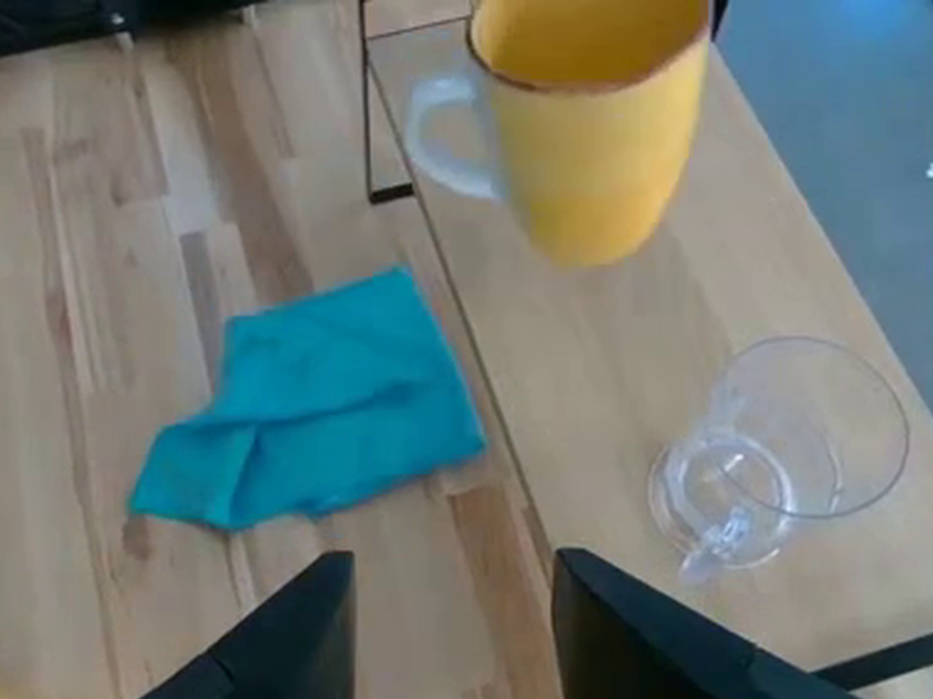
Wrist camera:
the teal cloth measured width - 14.1cm
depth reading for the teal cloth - 52.8cm
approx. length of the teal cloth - 21.4cm
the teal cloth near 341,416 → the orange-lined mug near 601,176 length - 25.7cm
